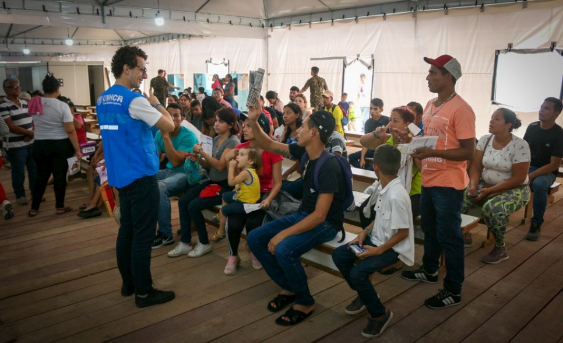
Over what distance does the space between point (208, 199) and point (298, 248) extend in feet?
4.26

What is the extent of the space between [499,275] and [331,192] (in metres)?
1.76

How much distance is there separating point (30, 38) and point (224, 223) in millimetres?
17200

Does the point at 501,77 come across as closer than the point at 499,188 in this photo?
No

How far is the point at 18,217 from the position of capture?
16.1ft

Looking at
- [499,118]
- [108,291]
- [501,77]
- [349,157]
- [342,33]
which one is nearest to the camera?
[108,291]

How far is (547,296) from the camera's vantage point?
3000 mm

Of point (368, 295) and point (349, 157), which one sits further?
point (349, 157)

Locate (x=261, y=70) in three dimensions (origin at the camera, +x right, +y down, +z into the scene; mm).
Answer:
(-115, -593, 2496)

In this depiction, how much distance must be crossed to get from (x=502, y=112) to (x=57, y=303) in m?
3.83

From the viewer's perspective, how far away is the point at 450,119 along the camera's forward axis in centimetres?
267

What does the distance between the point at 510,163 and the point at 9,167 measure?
8.32 metres

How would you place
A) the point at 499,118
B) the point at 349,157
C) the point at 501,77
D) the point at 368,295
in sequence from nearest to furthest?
the point at 368,295, the point at 499,118, the point at 349,157, the point at 501,77

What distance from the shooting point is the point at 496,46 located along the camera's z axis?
7.45 meters

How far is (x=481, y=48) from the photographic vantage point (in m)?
7.64

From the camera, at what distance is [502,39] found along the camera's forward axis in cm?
738

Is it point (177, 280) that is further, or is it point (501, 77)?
point (501, 77)

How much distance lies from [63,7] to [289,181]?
7851mm

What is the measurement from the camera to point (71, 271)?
3.47 meters

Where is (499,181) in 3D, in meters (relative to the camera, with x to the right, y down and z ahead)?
(1.96, 0.09, 3.84)

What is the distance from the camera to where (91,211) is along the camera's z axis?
492 cm

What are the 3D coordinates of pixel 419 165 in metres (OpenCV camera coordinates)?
(1.00, -0.04, 3.08)

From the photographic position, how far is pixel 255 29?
37.9 ft
